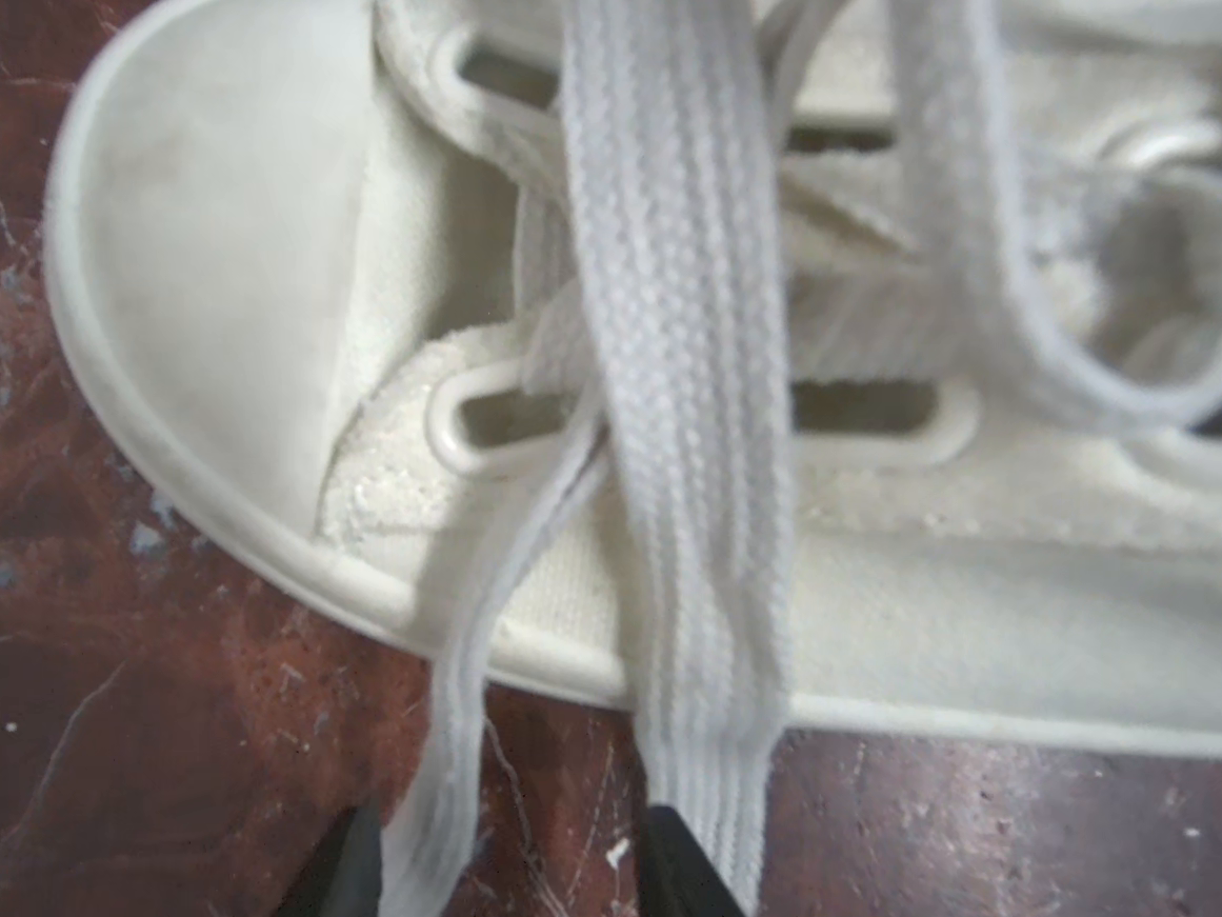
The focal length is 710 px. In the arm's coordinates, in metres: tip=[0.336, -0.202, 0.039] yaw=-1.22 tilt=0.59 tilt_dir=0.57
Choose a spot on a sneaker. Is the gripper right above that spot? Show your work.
Sneaker: at (896, 336)
Going straight down, the gripper lands at: (530, 771)
Error right in the picture ≈ 0.038 m
Error up in the picture ≈ 0.054 m
Picture right, in the arm's axes = (cos(yaw), sin(yaw)) = (cos(-1.22), sin(-1.22)) = (0.344, -0.939)
Picture up, in the arm's axes = (-sin(yaw), cos(yaw)) = (0.939, 0.344)
Move = error right · picture right + error up · picture up = 0.038 · (0.344, -0.939) + 0.054 · (0.939, 0.344) = (0.064, -0.017) m
Goal = tip + move = (0.336, -0.202) + (0.064, -0.017) = (0.400, -0.219) m
Length of the move = √(0.064² + (-0.017)²) = 0.066 m
Lined up (within 0.02 m)? 0.066 ≥ 0.02, so no
